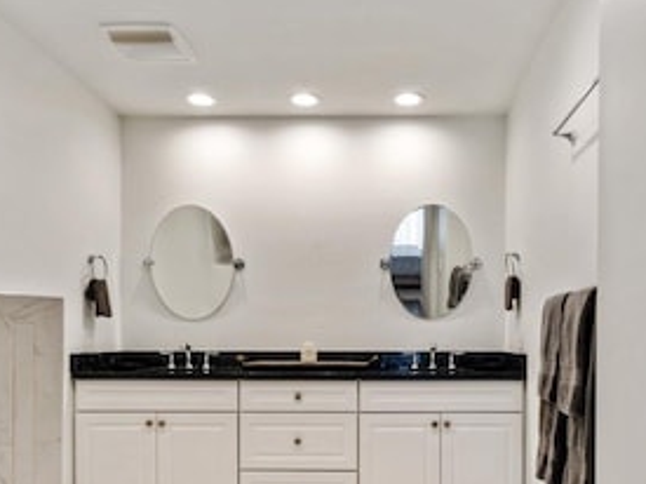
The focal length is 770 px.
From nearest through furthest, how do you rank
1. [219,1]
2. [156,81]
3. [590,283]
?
[590,283]
[219,1]
[156,81]

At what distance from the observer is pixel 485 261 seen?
4231 millimetres

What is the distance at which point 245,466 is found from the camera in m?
3.62

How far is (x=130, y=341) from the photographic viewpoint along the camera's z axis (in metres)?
4.41

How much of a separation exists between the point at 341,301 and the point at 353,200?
0.57 m

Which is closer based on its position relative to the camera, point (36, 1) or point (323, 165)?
point (36, 1)

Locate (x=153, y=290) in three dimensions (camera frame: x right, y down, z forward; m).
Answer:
(-0.95, 0.29, 4.43)

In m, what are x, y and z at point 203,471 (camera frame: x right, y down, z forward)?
(-0.57, 1.10, 3.63)

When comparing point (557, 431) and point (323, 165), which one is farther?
point (323, 165)

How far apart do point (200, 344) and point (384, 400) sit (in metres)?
1.24

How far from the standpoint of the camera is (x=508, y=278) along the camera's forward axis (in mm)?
3715

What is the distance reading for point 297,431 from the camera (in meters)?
3.63

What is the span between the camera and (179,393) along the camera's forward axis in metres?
3.71

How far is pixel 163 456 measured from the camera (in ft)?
12.0

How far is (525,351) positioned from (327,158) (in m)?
1.57

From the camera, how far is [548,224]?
307 centimetres

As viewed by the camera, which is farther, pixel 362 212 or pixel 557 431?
pixel 362 212

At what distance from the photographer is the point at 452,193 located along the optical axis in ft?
14.1

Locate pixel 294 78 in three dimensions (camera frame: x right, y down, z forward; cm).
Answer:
(-12, -76, 382)

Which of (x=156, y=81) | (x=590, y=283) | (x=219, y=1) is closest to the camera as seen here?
(x=590, y=283)

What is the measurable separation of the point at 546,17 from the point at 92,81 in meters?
2.17

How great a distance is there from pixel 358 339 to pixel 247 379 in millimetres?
813

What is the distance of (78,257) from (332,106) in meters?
1.53
